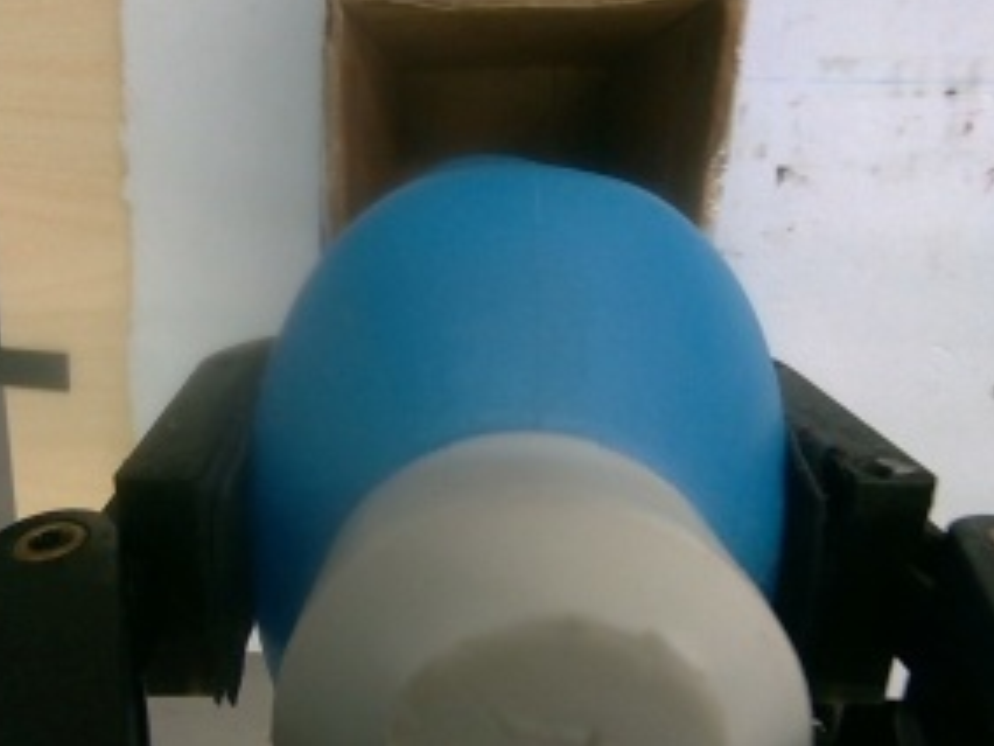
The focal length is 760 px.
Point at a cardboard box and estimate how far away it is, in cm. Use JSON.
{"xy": [554, 85], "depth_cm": 33.7}
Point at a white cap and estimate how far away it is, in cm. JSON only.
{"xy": [537, 621], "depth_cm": 5.0}
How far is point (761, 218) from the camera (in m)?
0.34
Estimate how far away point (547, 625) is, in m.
0.05
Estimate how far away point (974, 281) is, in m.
0.34
